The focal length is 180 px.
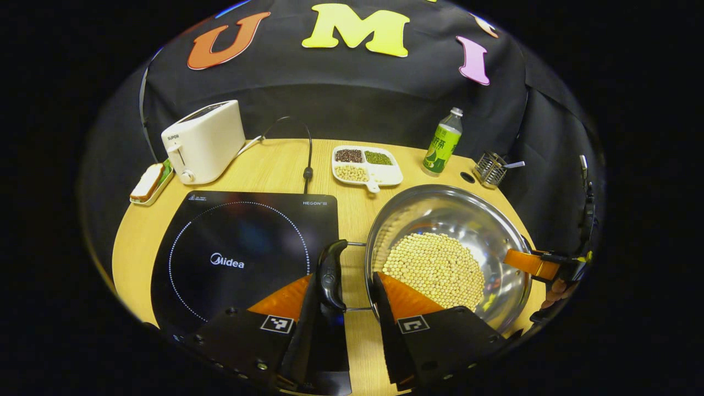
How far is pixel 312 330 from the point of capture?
6.9 cm

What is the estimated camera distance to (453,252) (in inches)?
8.51

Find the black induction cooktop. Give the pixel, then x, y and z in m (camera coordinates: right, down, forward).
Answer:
[242, 247], at (-0.124, 0.060, 0.166)

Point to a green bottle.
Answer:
(442, 144)

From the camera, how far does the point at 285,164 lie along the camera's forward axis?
363mm

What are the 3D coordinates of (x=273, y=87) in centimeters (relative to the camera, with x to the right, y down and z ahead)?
(-24.1, -39.9, 39.4)

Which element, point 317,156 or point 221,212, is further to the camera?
point 317,156

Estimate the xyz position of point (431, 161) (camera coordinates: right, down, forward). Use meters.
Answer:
(0.184, -0.105, 0.366)

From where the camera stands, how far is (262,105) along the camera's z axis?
16.93 inches

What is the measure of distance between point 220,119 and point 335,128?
0.373 meters

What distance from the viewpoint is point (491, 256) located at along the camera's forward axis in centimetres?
20.1

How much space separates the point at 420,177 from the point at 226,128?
0.469m

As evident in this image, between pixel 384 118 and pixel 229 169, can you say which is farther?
pixel 384 118

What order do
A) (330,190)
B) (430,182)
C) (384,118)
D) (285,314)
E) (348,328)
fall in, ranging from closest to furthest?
(285,314)
(348,328)
(330,190)
(430,182)
(384,118)

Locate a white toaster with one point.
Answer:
[203,142]

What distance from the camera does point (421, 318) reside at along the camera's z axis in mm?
64

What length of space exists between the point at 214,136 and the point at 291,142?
0.759ft

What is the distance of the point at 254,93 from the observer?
0.388m

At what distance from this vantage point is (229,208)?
0.206 metres

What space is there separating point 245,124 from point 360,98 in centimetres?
39.4
